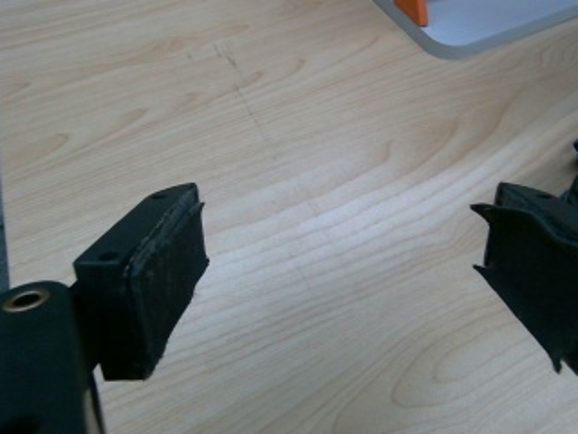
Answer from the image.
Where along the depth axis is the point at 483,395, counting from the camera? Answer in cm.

16.6

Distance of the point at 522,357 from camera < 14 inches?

Yes

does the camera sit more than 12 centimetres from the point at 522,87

Yes

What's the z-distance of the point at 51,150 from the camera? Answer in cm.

25.5

